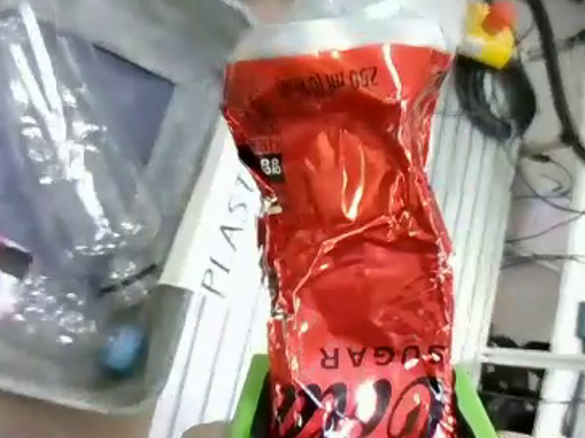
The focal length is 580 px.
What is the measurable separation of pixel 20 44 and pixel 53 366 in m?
0.23

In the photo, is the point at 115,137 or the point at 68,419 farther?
the point at 115,137

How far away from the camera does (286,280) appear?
12.5 cm

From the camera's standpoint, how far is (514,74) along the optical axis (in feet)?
2.90

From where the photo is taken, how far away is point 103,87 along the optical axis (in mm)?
426

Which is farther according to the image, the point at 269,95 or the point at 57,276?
the point at 57,276

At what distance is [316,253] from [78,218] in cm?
32.3

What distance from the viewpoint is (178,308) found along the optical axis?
0.36 meters

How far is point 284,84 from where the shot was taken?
0.12 meters

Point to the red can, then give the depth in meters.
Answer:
(355, 342), 0.122 meters

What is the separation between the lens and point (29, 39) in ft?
1.30

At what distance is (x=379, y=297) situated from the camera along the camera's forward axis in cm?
12.2

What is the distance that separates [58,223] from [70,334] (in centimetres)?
8.5

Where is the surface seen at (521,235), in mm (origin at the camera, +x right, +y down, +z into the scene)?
(347, 23, 842)

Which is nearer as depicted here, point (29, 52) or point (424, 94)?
point (424, 94)

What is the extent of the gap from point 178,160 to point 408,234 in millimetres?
339

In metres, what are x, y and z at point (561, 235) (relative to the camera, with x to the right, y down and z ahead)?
(0.383, 0.021, 0.774)

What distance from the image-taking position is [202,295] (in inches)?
14.38
